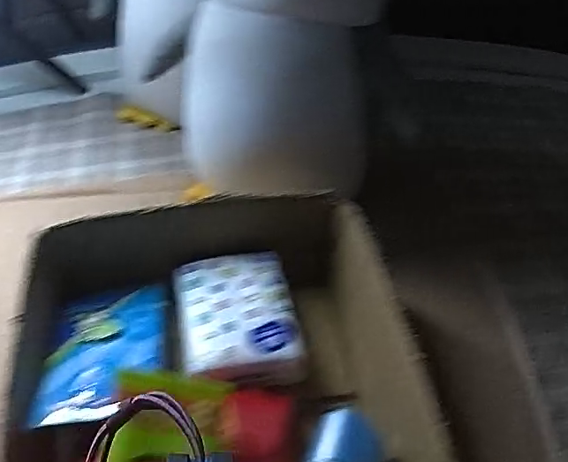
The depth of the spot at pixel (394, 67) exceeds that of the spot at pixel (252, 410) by 7.9 cm.
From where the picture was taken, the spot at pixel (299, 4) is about 26.7 cm away.
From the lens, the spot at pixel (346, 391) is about 28.2 cm away.
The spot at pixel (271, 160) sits 31.8 cm from the camera.
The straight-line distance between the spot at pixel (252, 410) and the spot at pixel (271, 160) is 14.8 cm.
